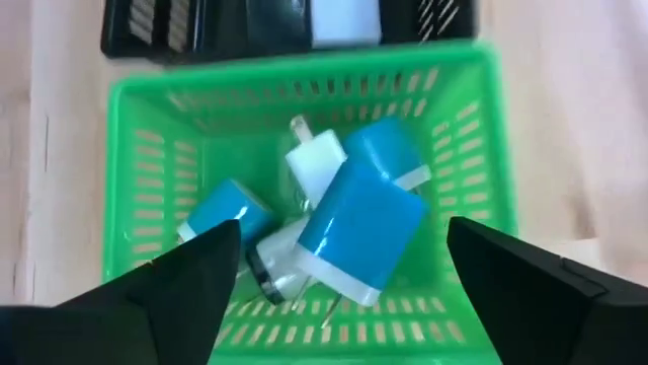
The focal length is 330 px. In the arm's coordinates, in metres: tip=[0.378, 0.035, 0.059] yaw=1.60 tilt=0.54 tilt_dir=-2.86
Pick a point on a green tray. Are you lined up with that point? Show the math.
Green tray: pixel (198, 131)
Going straight down, the gripper lands at: (354, 236)
Error right in the image ~ -0.084 m
Error up in the image ~ 0.055 m
Image right, in the arm's axes = (cos(yaw), sin(yaw)) = (cos(1.60), sin(1.60)) = (-0.029, 1.000)
Image up, in the arm's axes = (-sin(yaw), cos(yaw)) = (-1.000, -0.029)
Move = error right * image right + error up * image up = -0.084 * (-0.029, 1.000) + 0.055 * (-1.000, -0.029) = (-0.053, -0.086) m
New position = tip + move = (0.378, 0.035) + (-0.053, -0.086) = (0.325, -0.051) m
Distance to move = sqrt((-0.053)**2 + (-0.086)**2) = 0.101 m
Lined up (within 0.02 m)? 0.101 >= 0.02, so no
